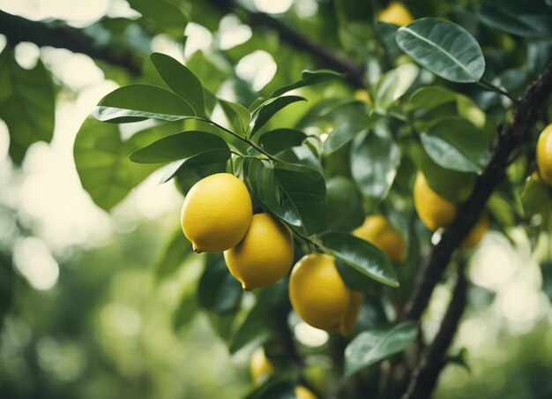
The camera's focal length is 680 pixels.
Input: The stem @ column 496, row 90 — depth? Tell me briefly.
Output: About 57.6 centimeters from the camera.
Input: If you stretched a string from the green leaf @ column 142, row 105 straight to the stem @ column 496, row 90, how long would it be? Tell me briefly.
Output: Close to 29.5 centimeters.
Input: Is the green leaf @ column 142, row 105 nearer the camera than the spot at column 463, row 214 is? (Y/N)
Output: Y
